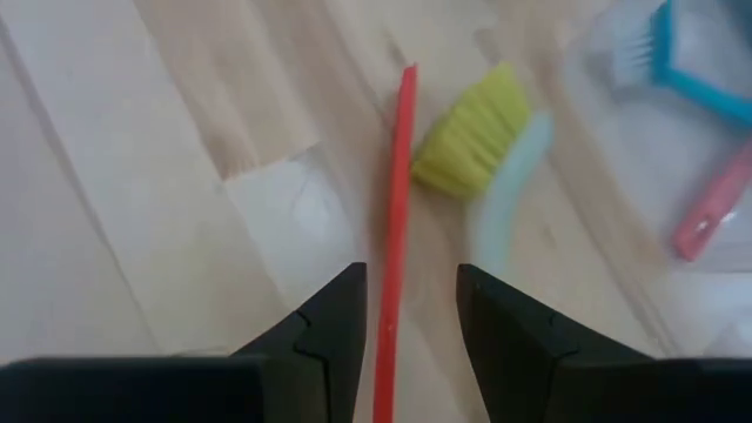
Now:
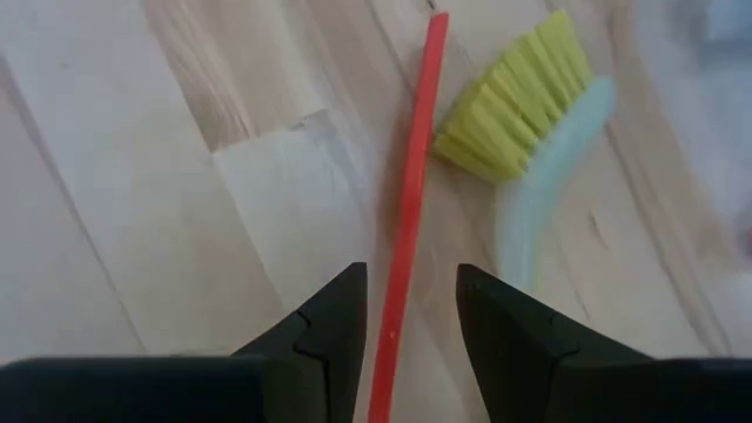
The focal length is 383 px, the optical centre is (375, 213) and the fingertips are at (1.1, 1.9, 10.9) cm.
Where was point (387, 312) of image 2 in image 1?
[383, 312]
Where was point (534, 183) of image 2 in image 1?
[496, 197]
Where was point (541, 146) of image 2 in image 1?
[500, 168]
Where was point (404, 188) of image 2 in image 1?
[389, 205]
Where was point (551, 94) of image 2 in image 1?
[504, 127]
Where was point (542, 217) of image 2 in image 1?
[505, 227]
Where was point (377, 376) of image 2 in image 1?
[378, 377]
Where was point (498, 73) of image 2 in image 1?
[461, 110]
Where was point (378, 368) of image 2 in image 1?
[379, 368]
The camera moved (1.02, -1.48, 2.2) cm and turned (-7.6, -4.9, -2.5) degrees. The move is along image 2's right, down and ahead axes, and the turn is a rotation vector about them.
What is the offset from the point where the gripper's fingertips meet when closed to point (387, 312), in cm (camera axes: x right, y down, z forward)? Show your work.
In image 1: (383, 312)
Lens distortion: small
Without the rotation = (383, 312) rotated by (7.6, 4.9, 2.5) degrees = (412, 261)
Shift in y = 261 - 312 = -51 px
Pixels from centre = 261 - 213 = 48 px
Depth = (focal length * move down - pixels from centre * move ahead) / shift = (383 * (-1.48) - 48 * 2.2) / (-51) = (-566.84 - 105.6) / (-51) = -672.44 / (-51) = 13.2 cm
Right of the camera = (x - centre x) * depth / focal length = (387 - 375) * 13.2 / 383 = 0.4 cm
Down from the camera = (y - centre y) * depth / focal length = (312 - 213) * 13.2 / 383 = 3.4 cm
From the fingertips = (right, down, depth) - fingertips = (0.4, 3.4, 13.2) - (1.1, 1.9, 10.9) = (-0.7, 1.5, 2.3) cm
Between the fingers? no
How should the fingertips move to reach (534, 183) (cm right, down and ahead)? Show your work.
In image 1: (496, 197)
Lens distortion: small
Without the rotation = (496, 197) rotated by (7.6, 4.9, 2.5) degrees = (537, 150)
Shift in y = 150 - 183 = -33 px
Pixels from centre = 150 - 213 = -63 px
Depth = (focal length * move down - pixels from centre * move ahead) / shift = (383 * (-1.48) - (-63) * 2.2) / (-33) = (-566.84 - (-138.6)) / (-33) = -428.24 / (-33) = 13.0 cm
Right of the camera = (x - centre x) * depth / focal length = (534 - 375) * 13.0 / 383 = 5.4 cm
Down from the camera = (y - centre y) * depth / focal length = (183 - 213) * 13.0 / 383 = -1.0 cm
From the fingertips = (right, down, depth) - fingertips = (5.4, -1.0, 13.0) - (1.1, 1.9, 10.9) = (4.3, -2.9, 2.1) cm
Between the fingers? no
